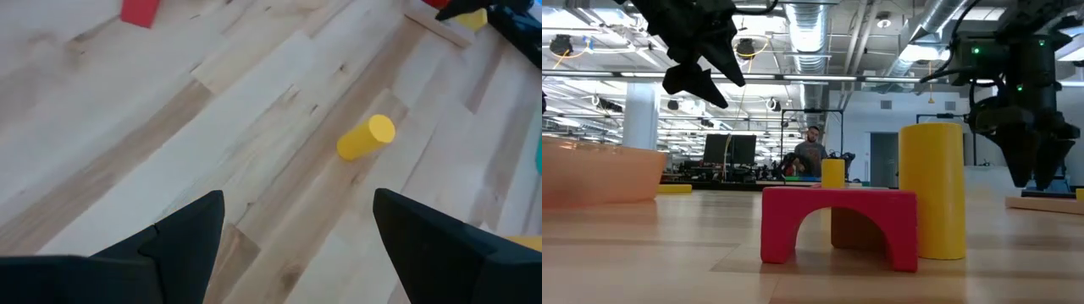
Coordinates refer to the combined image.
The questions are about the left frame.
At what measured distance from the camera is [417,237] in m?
0.08

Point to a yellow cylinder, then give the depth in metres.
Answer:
(365,138), 0.261 metres

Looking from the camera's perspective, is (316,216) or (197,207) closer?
(197,207)

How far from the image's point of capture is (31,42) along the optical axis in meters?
0.24

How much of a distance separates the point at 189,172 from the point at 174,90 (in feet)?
0.28

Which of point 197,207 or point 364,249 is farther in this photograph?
point 364,249

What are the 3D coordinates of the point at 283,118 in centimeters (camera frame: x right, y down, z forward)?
(1.1, -3.9, 29.8)

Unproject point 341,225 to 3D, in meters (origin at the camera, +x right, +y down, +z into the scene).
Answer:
(0.069, 0.073, 0.280)

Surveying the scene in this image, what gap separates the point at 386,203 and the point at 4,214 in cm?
26.2

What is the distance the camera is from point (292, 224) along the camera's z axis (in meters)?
0.27

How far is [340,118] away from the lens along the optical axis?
32.1 cm

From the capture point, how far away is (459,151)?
36.5 centimetres

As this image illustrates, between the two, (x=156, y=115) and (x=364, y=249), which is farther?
(x=364, y=249)

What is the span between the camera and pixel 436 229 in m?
0.07

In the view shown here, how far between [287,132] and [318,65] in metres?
0.10

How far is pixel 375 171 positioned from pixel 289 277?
0.15 meters

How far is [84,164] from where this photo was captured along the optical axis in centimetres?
22.6

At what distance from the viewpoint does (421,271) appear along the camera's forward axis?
7.7cm
